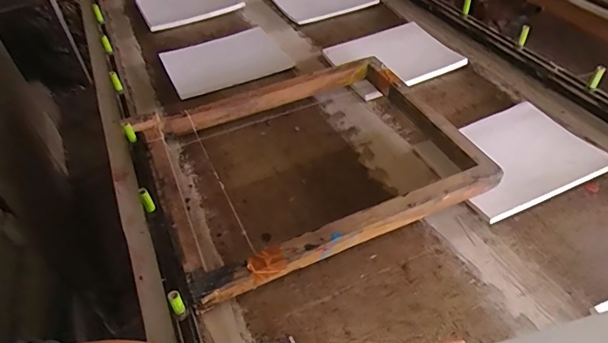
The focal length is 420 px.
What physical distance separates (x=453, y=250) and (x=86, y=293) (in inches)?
39.31

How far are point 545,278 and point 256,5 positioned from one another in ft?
3.483

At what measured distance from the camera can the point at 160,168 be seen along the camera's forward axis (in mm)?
710

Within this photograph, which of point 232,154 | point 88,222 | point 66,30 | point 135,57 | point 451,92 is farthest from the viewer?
point 66,30

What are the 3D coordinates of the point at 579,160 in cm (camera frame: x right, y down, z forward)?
(46.5, -1.9, 71.1)

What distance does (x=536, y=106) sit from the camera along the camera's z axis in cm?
85.6

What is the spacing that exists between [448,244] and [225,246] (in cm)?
33.4

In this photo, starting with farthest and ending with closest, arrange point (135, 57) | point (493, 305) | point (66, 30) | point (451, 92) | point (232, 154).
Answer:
point (66, 30) → point (135, 57) → point (451, 92) → point (232, 154) → point (493, 305)

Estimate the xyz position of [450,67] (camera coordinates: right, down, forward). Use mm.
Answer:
(330, -235, 956)

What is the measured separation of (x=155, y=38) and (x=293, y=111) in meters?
0.516

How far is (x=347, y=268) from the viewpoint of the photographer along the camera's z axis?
0.604 metres

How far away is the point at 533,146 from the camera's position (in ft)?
2.439

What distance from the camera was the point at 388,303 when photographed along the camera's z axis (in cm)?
56.5

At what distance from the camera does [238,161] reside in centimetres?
76.9

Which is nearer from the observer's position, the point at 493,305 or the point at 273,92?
the point at 493,305

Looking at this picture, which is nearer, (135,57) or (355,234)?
(355,234)

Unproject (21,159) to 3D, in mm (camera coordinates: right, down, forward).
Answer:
(-905, -38, 1341)

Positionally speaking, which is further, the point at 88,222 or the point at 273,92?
the point at 88,222

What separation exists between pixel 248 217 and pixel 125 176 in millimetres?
255

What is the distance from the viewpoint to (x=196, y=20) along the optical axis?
3.874 feet

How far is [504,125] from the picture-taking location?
2.591 feet

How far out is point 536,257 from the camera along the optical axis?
0.603 metres

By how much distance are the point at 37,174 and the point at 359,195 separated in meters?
1.243
